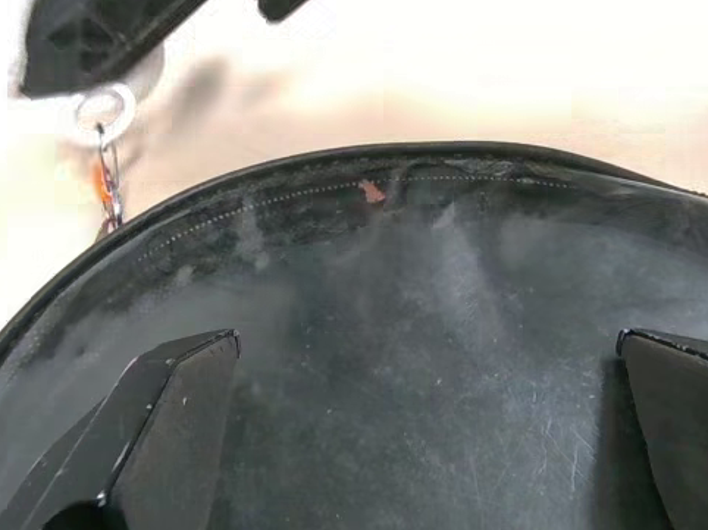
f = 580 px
What's the distance from my viewpoint to the spot at pixel x=526, y=200? Tell me briefly.
Seen from the camera, the spot at pixel x=526, y=200 lies at a depth of 11.9 cm.
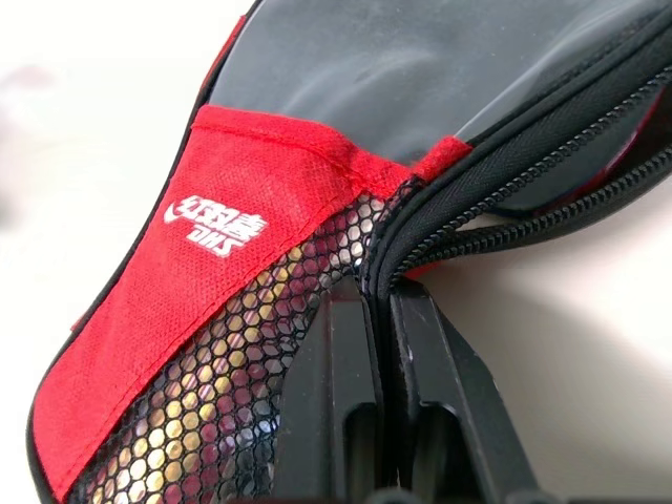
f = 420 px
What's the distance from my viewpoint to the spot at pixel x=469, y=233? Tell me briefly.
Seen from the camera, the spot at pixel x=469, y=233 lies at a depth of 8.9 cm.
